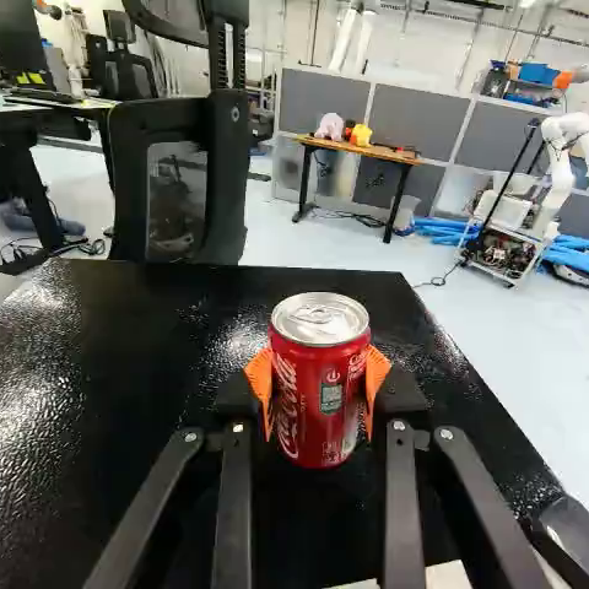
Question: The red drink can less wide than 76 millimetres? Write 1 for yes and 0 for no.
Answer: 1

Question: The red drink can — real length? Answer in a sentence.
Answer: My estimate is 109 millimetres.

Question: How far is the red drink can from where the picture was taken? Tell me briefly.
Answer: Somewhere near 146 millimetres.

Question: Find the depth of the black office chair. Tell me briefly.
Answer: About 506 millimetres.

